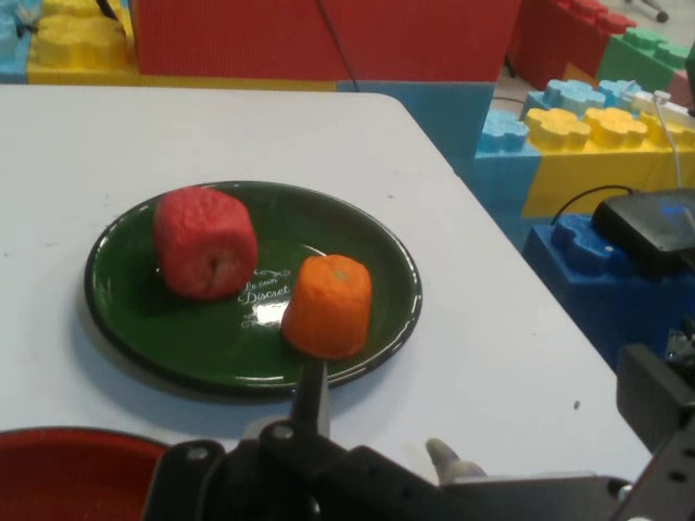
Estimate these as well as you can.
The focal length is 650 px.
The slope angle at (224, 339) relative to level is 3 deg.
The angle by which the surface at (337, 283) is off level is 5 deg.
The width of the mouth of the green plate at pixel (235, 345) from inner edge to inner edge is 21.2 centimetres.
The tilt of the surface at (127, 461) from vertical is 30 deg.
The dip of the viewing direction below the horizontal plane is 36 deg.
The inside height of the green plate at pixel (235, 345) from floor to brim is 3.1 centimetres.
